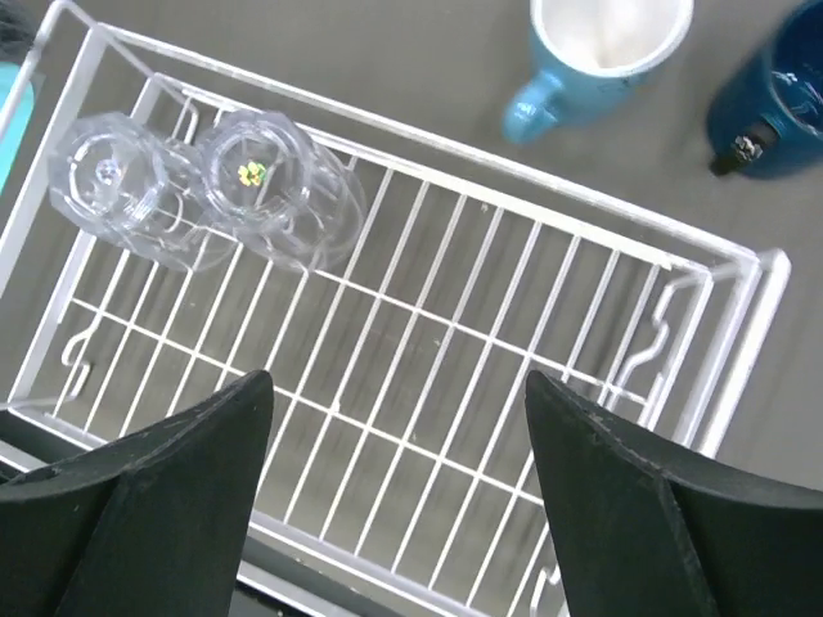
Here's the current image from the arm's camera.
To be level with the light blue mug at 596,48, the gripper must still advance 29 centimetres.
The lateral correction needed for the dark blue mug at 764,125 is to the right.
The TCP must translate sideways to align with the light blue mug at 596,48, by 14 centimetres to the right.
The forward distance from the fingertips along the gripper's axis to the dark blue mug at 764,125 is 19 centimetres.
